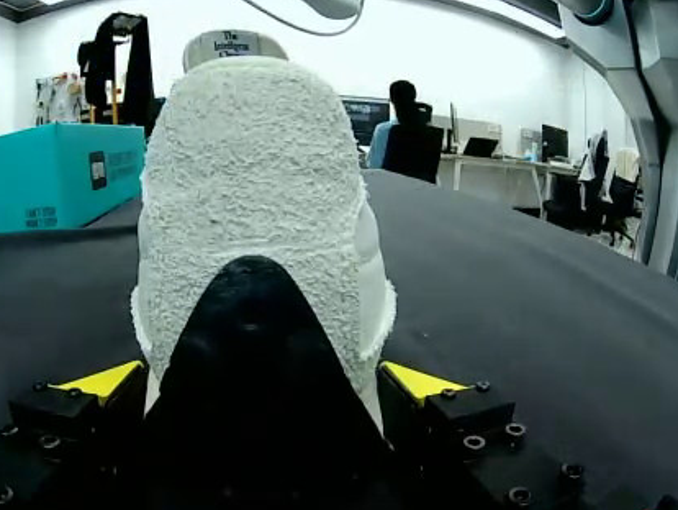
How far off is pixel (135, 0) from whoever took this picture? about 2.24 m
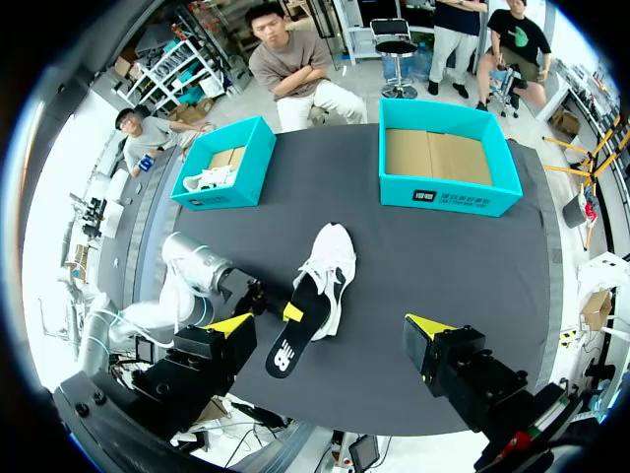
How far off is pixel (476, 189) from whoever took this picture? about 0.37 m
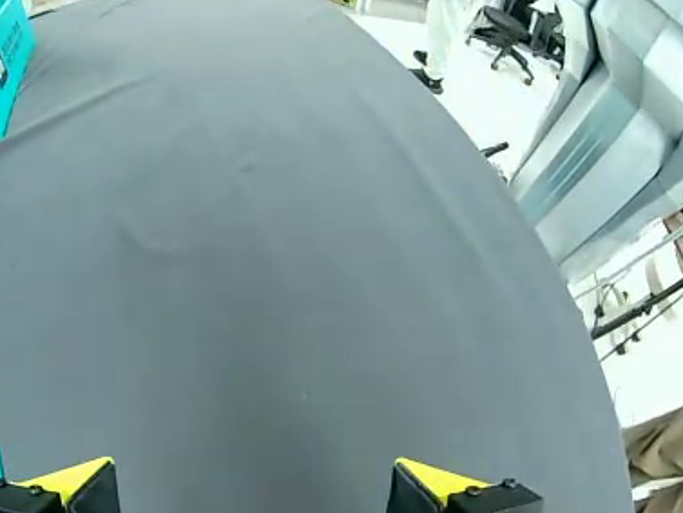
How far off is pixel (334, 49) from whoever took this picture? about 0.61 m
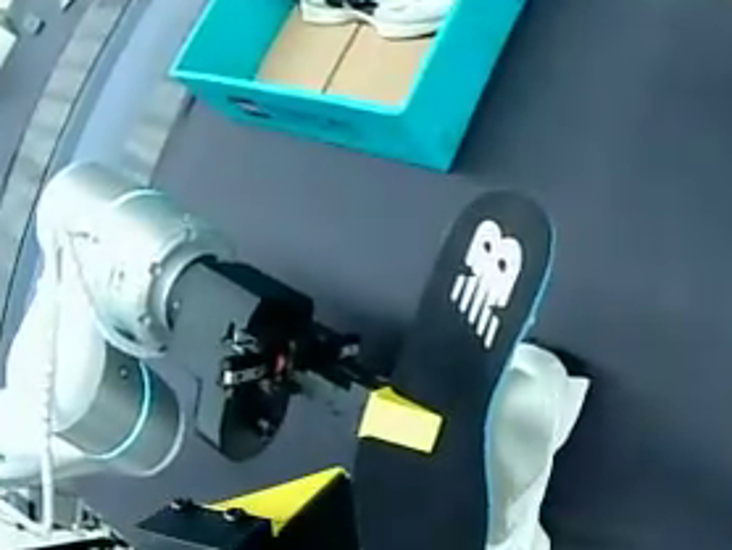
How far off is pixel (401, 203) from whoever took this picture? about 0.62 m
